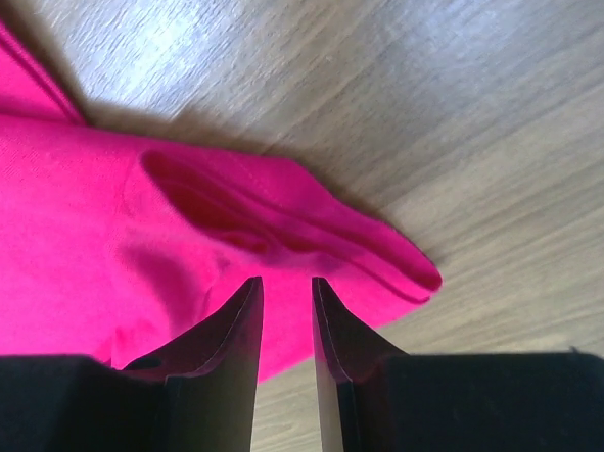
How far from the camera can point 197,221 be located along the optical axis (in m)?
0.135

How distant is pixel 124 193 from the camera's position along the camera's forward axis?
0.439ft

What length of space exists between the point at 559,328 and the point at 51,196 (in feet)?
0.728

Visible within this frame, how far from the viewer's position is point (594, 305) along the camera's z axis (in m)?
0.175

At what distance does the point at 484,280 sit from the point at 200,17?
0.145 metres

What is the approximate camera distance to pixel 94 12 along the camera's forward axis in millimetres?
111

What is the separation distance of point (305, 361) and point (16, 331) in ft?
0.526

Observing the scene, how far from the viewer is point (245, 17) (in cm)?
10.9

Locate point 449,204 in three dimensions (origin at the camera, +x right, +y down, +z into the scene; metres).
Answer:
(0.053, -0.008, 0.145)

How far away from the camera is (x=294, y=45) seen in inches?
4.45

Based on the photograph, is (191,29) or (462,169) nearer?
(191,29)

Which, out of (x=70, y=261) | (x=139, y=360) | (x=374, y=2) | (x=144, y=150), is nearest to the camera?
(x=139, y=360)

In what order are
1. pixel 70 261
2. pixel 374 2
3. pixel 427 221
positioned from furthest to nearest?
pixel 70 261
pixel 427 221
pixel 374 2

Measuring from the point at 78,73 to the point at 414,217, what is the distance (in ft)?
0.400

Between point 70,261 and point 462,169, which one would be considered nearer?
point 462,169

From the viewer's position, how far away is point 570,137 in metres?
0.125

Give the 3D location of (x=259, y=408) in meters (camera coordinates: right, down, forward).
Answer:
(-0.028, 0.121, 0.262)

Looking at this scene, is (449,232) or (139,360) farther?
(449,232)

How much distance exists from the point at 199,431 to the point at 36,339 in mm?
210

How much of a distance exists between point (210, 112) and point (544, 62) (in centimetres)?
9.9

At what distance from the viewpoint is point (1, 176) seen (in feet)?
0.423

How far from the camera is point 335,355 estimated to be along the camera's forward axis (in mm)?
78

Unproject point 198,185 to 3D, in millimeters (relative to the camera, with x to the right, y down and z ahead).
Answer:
(-34, -13, 133)
